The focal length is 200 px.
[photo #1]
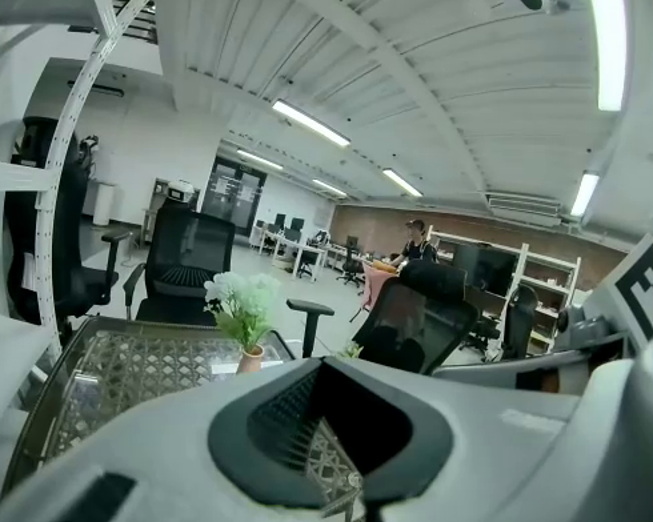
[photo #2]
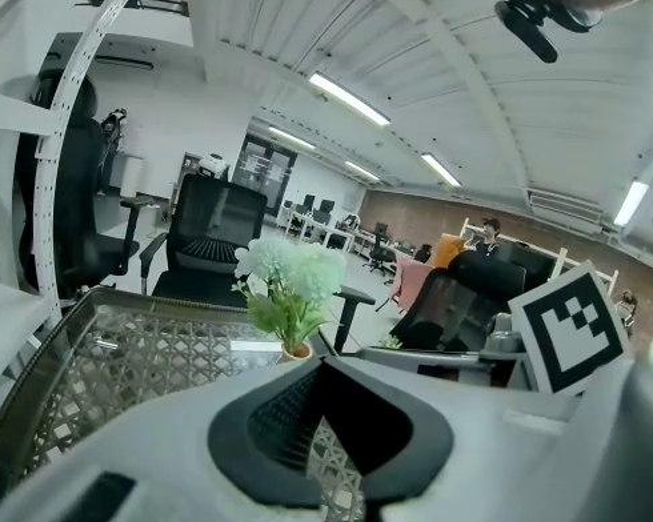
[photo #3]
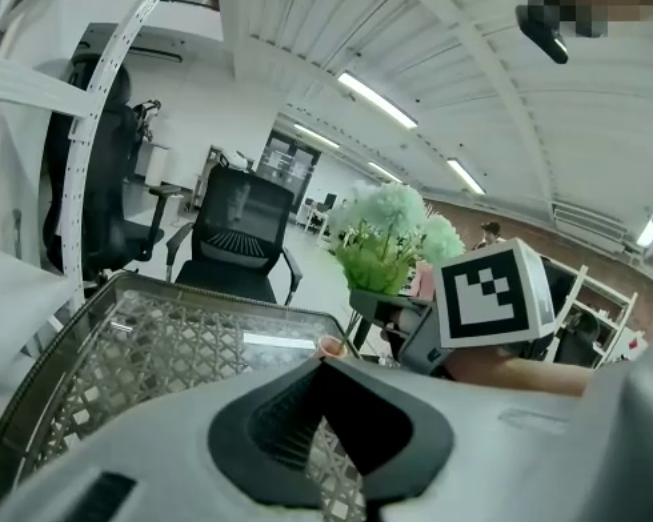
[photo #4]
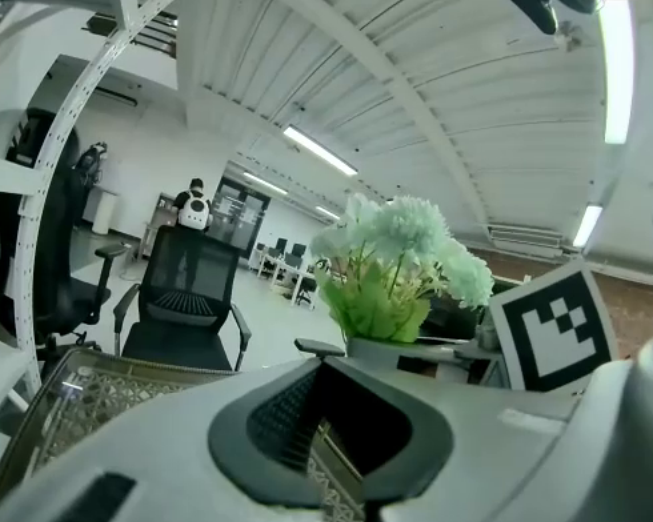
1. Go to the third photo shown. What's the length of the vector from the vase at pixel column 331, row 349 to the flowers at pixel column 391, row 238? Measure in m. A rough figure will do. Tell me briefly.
About 0.2 m apart.
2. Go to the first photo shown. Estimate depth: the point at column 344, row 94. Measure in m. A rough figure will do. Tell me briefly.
Depth: 2.2 m.
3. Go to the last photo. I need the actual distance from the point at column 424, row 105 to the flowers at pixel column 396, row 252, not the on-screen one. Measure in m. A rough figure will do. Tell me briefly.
Close to 2.3 m.
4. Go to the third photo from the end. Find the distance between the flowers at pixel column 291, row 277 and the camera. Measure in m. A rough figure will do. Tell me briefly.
It's 0.2 m away.
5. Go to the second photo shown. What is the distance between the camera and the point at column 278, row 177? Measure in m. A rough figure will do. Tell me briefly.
It's about 4.7 m away.
